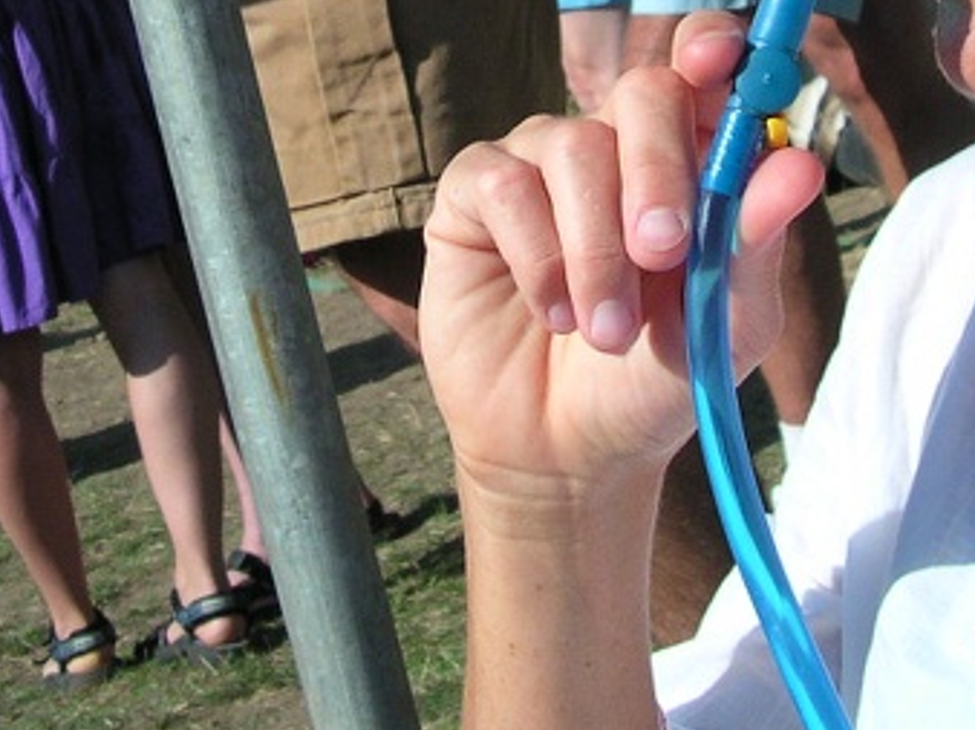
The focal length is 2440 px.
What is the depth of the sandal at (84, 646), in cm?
337.0
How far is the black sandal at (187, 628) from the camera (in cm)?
342.0
